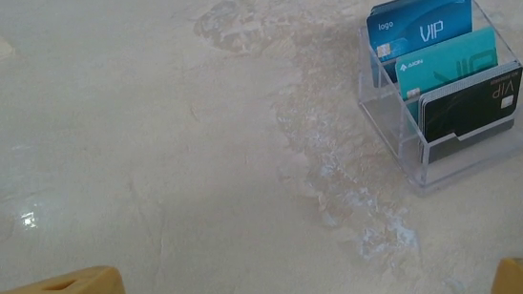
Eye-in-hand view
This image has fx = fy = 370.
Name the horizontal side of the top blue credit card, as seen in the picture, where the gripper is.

left

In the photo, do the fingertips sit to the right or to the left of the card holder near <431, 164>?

left

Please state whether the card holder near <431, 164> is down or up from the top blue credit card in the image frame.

down

